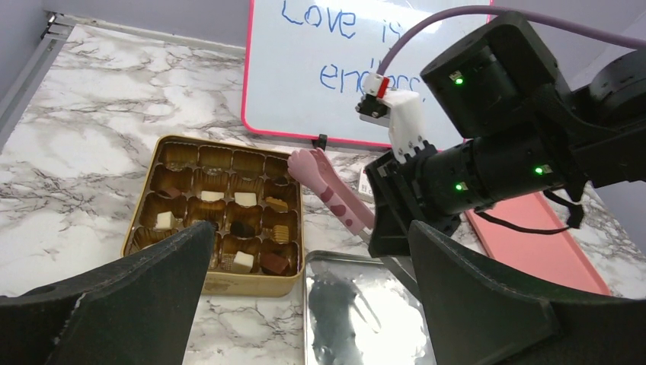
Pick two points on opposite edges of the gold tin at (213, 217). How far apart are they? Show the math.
Actual size ≈ 18.2 cm
Edge pixels: (136, 205), (302, 232)
Size in the image = √((302 - 136)² + (232 - 205)²) = 168 px
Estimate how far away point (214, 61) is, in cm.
61.5
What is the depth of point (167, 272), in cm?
10.5
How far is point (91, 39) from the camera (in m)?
0.546
